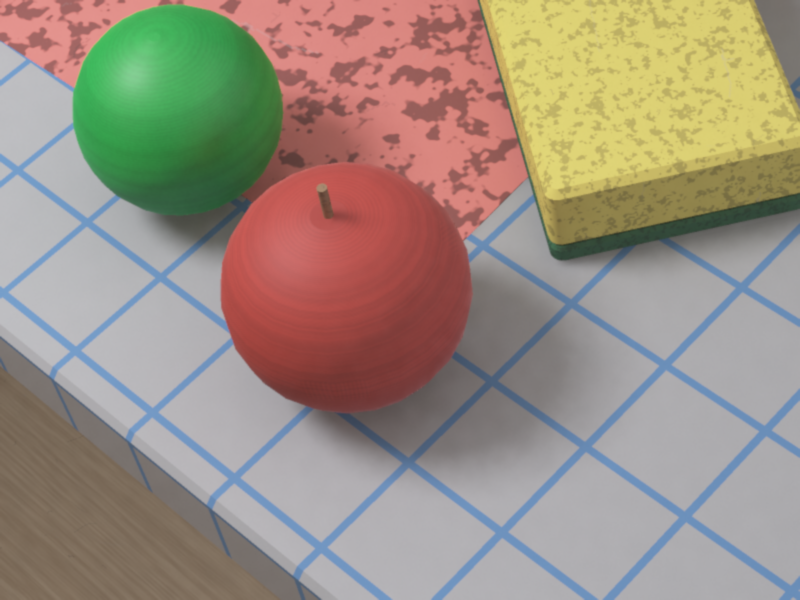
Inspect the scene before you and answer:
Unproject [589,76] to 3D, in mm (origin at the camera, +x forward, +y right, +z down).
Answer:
(511, 50, -59)

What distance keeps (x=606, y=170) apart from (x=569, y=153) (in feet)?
0.037

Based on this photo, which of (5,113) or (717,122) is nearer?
(717,122)

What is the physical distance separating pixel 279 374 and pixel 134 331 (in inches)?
2.73

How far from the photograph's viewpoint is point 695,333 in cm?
49.3

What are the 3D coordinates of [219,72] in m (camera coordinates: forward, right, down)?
(0.499, -0.047, -0.059)

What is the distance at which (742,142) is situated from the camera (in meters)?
0.492

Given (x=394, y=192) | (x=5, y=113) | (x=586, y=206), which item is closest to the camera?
(x=394, y=192)

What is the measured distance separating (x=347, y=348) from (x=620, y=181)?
0.089 m

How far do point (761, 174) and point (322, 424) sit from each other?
0.130m

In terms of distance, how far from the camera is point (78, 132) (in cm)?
51.2

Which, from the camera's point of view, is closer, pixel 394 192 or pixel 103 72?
pixel 394 192

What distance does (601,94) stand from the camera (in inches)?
19.97

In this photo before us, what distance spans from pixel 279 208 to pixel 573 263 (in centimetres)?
9.1

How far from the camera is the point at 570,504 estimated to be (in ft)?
1.537

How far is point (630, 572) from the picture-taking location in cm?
45.6

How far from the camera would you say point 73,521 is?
61.35 inches

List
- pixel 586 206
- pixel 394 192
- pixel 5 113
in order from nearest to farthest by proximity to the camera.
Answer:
pixel 394 192
pixel 586 206
pixel 5 113

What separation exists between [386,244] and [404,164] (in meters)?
0.090

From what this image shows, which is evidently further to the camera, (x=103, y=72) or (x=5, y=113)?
(x=5, y=113)

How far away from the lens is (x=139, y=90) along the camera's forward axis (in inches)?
19.50

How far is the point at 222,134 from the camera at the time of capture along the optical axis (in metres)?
0.500

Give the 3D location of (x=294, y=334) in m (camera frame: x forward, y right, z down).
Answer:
(0.453, -0.025, 0.008)
